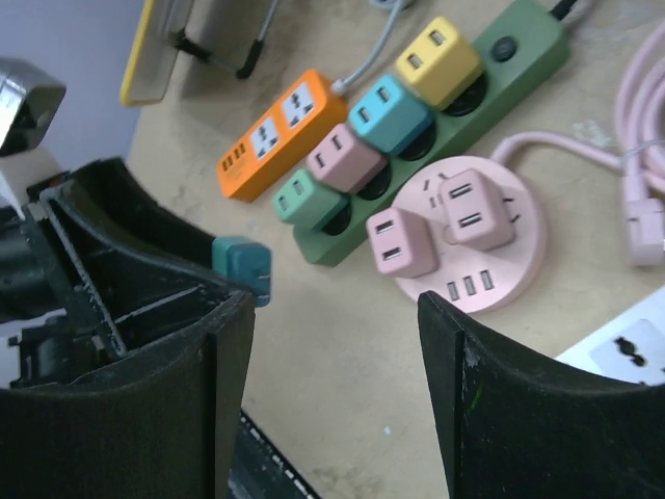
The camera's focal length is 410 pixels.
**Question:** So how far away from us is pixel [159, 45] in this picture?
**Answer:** Roughly 41.5 centimeters

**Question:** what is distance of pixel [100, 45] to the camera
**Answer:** Roughly 59.0 centimeters

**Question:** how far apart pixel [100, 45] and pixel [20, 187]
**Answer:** Roughly 50.2 centimeters

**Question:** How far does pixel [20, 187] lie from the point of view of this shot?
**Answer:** Roughly 21.1 centimeters

